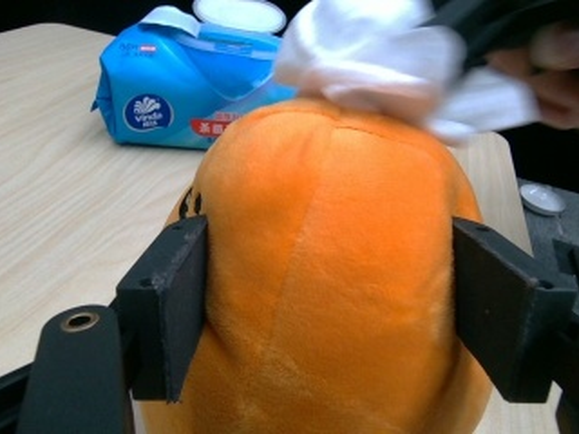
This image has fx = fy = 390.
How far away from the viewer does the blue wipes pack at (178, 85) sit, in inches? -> 11
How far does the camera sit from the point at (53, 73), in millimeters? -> 402
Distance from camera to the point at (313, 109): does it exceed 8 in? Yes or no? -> no
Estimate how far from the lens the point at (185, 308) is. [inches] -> 3
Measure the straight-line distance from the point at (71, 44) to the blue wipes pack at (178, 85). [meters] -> 0.28
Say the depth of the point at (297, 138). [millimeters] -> 88
